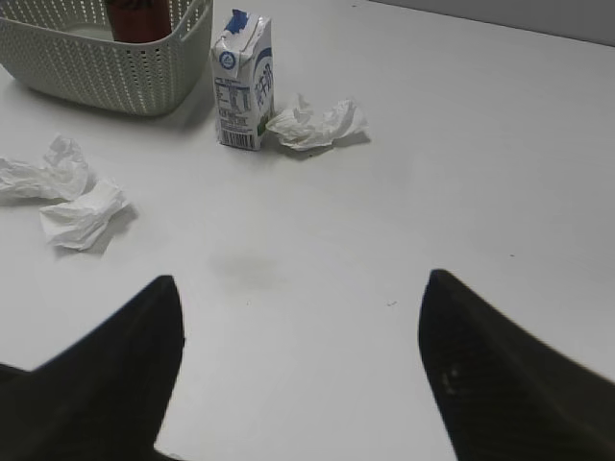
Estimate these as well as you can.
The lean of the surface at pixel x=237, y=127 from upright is 2°.
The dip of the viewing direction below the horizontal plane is 54°.
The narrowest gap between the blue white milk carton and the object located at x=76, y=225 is 0.103 m.
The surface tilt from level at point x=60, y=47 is 86°.
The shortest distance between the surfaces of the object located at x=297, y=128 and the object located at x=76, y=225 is 0.139 m.
